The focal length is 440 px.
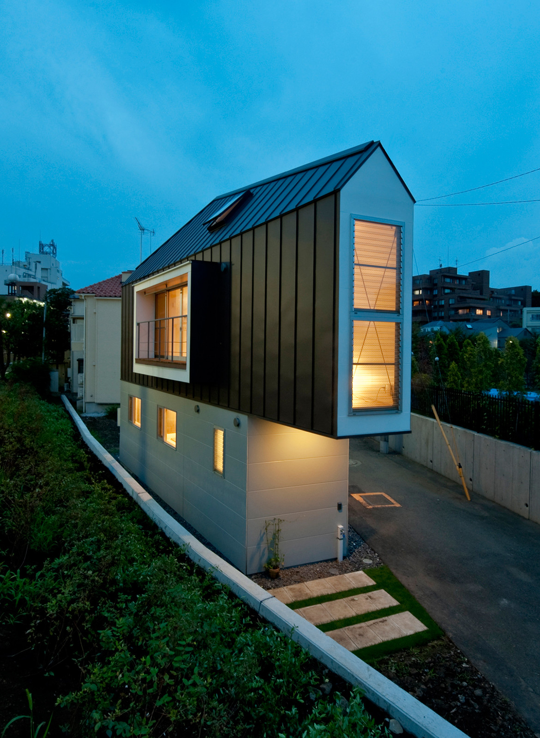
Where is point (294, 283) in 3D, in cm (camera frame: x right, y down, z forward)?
(33, -117, 600)

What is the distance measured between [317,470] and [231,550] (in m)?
1.99

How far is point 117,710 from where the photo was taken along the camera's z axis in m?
2.35

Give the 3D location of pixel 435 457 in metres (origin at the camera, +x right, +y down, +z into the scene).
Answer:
(4.94, 2.65, 13.11)

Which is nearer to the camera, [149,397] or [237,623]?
[237,623]

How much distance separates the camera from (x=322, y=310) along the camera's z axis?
5.51 m

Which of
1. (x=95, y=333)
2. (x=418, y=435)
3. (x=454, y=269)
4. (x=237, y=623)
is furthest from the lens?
(x=454, y=269)

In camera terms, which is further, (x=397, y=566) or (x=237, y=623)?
(x=397, y=566)

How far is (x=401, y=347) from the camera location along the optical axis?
5.93 m

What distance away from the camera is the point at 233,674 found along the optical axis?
273cm

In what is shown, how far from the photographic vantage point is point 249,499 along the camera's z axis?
6922 mm

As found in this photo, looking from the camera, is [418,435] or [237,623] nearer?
[237,623]

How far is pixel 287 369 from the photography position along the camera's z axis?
6.16m

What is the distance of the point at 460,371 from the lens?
1828 centimetres

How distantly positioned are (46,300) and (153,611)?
34688 mm

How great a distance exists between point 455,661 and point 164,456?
7480 mm

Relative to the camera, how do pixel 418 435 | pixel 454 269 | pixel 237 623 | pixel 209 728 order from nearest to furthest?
pixel 209 728
pixel 237 623
pixel 418 435
pixel 454 269

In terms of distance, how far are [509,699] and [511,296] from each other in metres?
87.7

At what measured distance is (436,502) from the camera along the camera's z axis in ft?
34.4

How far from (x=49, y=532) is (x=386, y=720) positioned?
3562mm

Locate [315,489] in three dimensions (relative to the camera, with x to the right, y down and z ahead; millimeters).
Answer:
(762, 2035, 7410)

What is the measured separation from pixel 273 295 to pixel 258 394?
5.01ft

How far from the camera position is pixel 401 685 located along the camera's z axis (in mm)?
4402
